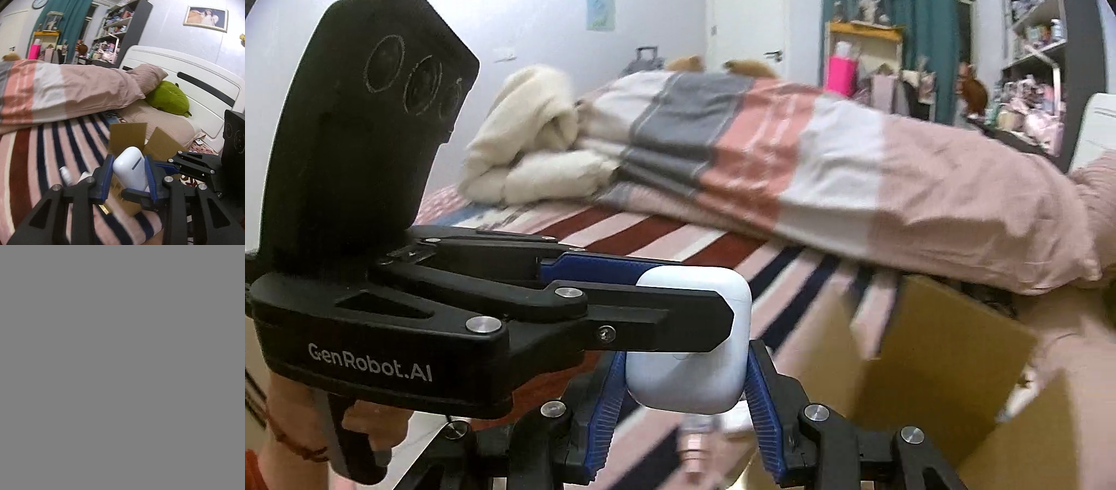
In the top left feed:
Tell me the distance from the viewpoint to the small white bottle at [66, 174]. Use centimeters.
27.4 centimeters

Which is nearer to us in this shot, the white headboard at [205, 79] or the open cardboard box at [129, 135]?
the open cardboard box

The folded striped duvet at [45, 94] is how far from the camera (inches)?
16.4 inches

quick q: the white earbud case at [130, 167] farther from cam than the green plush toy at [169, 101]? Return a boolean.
false

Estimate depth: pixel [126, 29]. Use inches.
47.9 inches

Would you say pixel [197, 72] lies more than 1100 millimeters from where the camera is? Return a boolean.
false

